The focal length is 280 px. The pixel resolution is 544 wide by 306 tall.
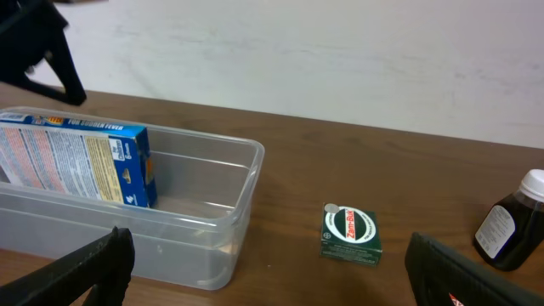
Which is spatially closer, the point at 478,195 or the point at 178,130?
the point at 178,130

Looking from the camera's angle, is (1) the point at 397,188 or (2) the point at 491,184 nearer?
(1) the point at 397,188

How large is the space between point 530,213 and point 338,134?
0.327 metres

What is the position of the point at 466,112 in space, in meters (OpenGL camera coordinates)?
(0.399, 0.080, -0.554)

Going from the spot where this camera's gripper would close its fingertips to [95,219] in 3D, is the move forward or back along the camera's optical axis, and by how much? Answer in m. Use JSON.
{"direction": "forward", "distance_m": 0.122}

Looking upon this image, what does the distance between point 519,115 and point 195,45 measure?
664mm

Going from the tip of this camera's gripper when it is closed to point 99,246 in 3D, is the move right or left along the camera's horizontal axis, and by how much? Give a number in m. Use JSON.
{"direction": "left", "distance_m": 0.048}

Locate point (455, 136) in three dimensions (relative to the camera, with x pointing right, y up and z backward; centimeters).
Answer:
(39.6, 3.3, -58.3)

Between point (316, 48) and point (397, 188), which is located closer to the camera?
point (397, 188)

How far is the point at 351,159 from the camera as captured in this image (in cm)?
48.1

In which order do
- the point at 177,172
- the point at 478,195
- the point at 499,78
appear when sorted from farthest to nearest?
the point at 499,78
the point at 478,195
the point at 177,172

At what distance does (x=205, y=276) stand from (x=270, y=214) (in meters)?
0.126

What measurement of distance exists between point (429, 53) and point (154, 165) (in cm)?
51.4

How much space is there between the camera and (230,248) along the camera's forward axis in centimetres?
22.4

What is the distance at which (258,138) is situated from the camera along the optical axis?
20.34 inches

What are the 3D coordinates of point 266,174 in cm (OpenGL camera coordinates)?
(-0.5, -3.5, -42.1)

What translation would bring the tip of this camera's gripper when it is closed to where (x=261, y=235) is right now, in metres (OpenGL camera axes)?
(-0.009, -0.061, -0.224)

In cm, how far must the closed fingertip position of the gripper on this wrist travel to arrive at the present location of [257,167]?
17.7

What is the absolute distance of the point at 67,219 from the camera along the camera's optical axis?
0.223m

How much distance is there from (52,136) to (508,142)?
30.83 inches

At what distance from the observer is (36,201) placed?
0.715 ft

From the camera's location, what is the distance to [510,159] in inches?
20.79

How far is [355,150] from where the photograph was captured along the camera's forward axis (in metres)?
0.509

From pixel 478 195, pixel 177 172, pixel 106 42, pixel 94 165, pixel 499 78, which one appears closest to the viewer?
pixel 94 165

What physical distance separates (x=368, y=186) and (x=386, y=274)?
0.502ft

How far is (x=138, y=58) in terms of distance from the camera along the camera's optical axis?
59.6 centimetres

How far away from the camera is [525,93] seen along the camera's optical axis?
0.522 meters
